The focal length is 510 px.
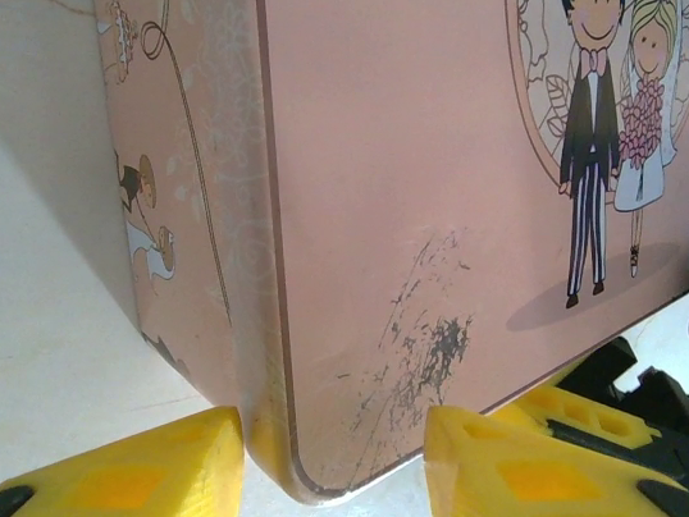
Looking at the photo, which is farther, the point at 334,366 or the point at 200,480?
the point at 334,366

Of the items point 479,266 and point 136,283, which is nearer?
point 479,266

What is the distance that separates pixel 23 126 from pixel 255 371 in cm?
9.2

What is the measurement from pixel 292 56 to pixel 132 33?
57mm

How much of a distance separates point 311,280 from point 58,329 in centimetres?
9.3

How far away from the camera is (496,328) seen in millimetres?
124

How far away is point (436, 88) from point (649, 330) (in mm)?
402

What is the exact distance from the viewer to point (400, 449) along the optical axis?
0.107 meters

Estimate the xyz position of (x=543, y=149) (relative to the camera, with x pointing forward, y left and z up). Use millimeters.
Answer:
(124, -48, 27)

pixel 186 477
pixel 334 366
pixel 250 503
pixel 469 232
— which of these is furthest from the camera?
pixel 250 503

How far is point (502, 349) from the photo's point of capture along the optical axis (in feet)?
0.417

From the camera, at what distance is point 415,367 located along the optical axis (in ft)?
0.349

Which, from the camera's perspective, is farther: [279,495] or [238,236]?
[279,495]

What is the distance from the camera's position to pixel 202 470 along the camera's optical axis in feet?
0.225

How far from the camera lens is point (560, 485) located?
0.237ft

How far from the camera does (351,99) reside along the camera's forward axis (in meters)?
0.084

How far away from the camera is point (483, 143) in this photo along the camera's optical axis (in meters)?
0.109

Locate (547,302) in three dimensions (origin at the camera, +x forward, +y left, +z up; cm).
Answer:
(13.8, -5.5, -1.2)

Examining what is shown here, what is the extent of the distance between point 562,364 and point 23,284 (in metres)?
0.150

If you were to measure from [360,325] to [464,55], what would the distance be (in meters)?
0.057

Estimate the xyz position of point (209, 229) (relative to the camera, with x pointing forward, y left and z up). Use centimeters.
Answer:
(9.5, 2.6, 0.6)

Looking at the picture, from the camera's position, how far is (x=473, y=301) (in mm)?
116

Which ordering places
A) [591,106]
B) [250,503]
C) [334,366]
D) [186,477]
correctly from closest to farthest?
[186,477], [334,366], [591,106], [250,503]
